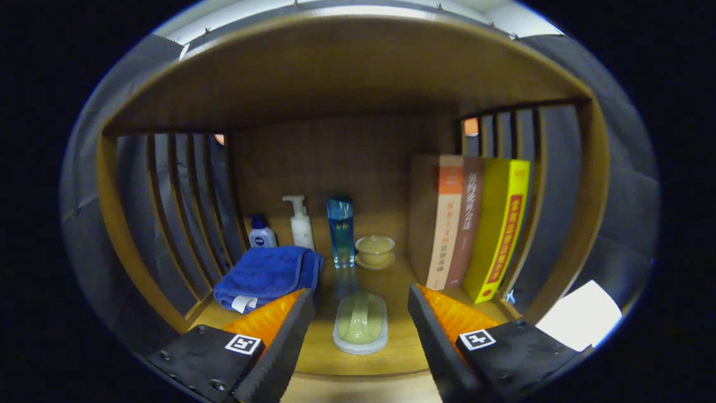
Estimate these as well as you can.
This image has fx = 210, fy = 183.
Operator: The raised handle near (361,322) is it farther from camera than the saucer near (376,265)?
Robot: no
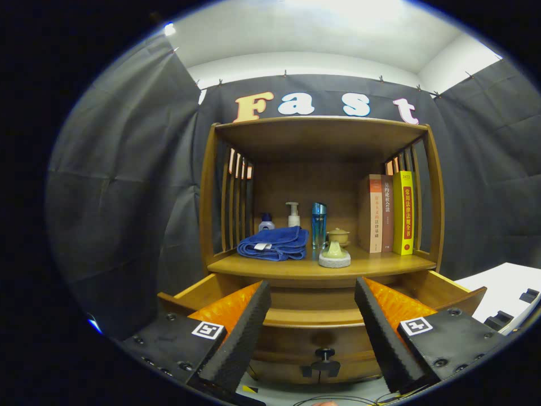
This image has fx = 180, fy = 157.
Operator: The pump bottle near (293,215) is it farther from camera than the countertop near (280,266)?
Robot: yes
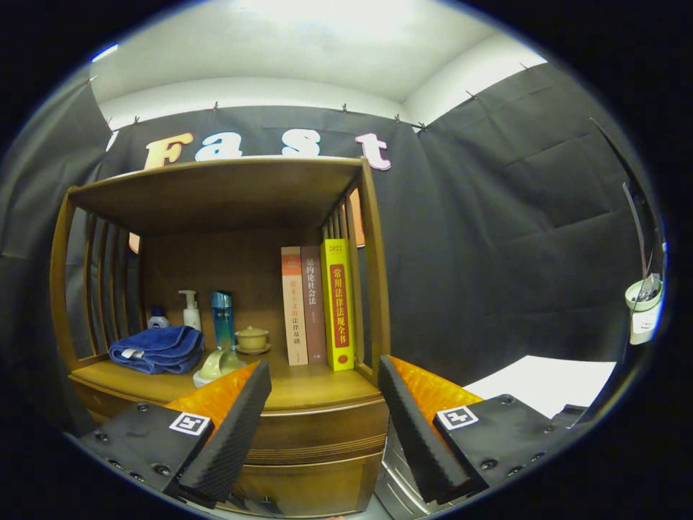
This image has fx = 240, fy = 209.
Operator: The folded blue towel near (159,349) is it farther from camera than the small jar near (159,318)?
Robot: no
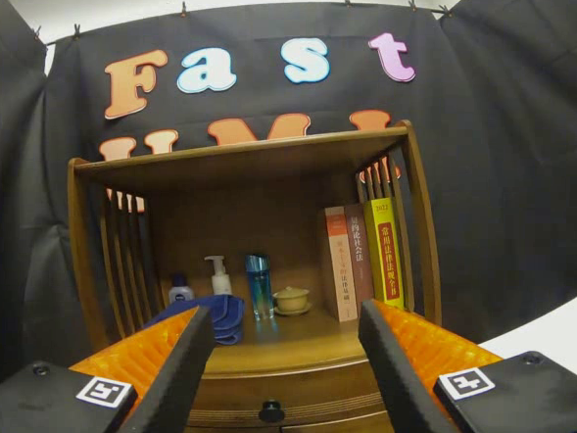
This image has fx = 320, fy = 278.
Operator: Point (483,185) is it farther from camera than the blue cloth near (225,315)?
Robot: yes
